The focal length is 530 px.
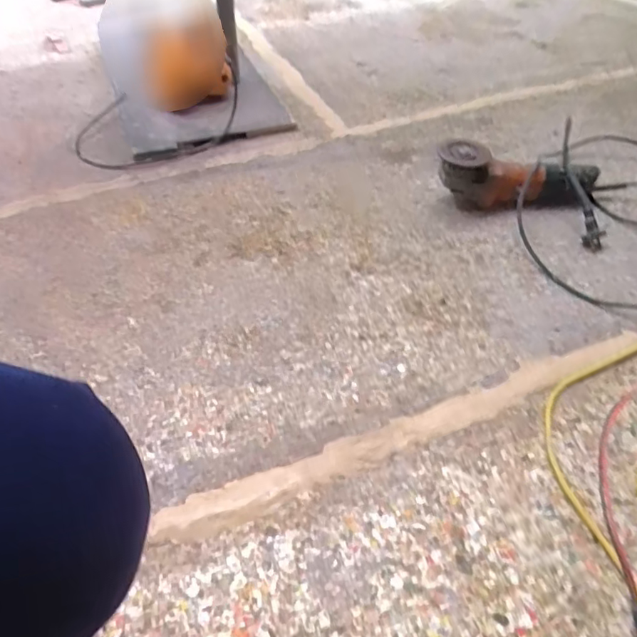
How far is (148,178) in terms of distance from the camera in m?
1.016

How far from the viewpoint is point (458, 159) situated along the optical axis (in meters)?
0.888

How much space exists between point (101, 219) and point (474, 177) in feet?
2.148

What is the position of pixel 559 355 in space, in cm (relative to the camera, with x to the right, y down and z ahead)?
(32.0, 4.9, 73.3)

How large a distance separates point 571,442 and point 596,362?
0.452 ft

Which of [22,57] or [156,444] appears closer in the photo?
[156,444]

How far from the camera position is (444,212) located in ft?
3.139

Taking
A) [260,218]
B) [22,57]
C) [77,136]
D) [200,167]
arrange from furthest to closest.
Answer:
[22,57]
[77,136]
[200,167]
[260,218]

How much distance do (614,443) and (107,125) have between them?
1137 millimetres

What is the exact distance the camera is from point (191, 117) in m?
1.135

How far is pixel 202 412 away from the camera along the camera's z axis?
661 mm

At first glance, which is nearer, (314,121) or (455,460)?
(455,460)

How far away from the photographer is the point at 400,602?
52.7 cm

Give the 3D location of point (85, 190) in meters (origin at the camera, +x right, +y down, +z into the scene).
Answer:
(-0.445, -0.244, 0.978)

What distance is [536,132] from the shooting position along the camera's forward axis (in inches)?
44.59

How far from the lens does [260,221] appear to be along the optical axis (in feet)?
3.017

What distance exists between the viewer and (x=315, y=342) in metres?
0.744

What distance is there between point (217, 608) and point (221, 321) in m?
0.370

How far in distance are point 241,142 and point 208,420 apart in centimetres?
66.9

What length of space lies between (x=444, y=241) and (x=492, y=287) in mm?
117

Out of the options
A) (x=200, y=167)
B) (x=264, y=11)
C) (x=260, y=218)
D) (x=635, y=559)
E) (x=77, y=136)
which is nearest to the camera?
(x=635, y=559)

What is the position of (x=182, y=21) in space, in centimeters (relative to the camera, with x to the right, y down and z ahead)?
(-49.8, -109.4, 187.2)

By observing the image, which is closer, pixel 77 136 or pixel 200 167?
pixel 200 167
